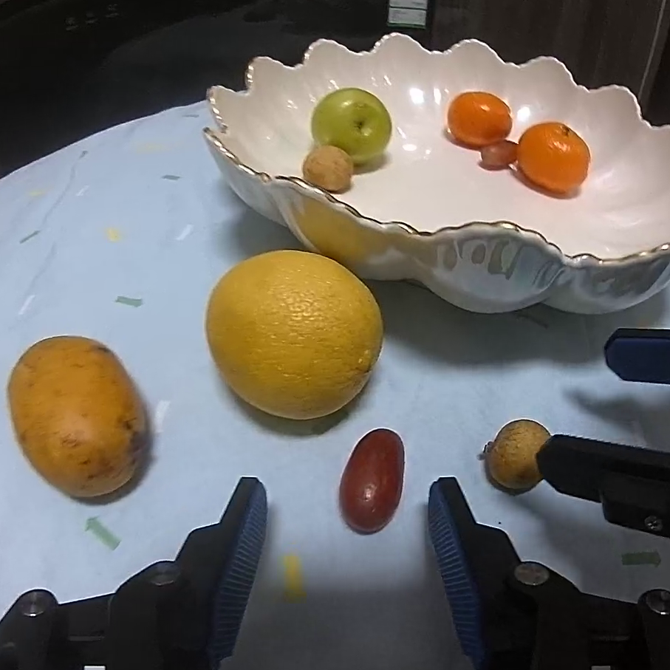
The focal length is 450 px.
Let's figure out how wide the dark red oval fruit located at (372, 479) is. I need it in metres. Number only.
0.018
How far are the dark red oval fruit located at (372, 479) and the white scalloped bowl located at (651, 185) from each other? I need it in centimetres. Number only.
25.1
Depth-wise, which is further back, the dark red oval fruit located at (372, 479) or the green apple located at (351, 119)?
green apple
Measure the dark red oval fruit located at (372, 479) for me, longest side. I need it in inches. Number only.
1.3
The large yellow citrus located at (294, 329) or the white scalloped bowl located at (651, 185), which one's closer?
large yellow citrus
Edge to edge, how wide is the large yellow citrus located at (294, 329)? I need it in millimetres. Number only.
56
